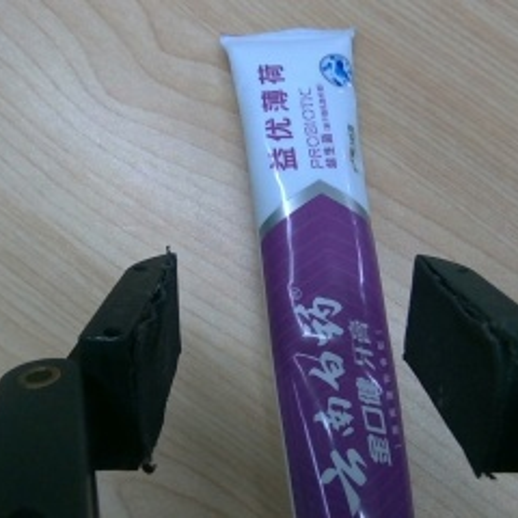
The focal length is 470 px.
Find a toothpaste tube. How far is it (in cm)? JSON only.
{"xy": [290, 63], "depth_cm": 15.0}
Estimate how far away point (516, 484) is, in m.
0.139
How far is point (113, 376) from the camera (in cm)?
6.9
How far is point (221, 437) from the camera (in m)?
0.140
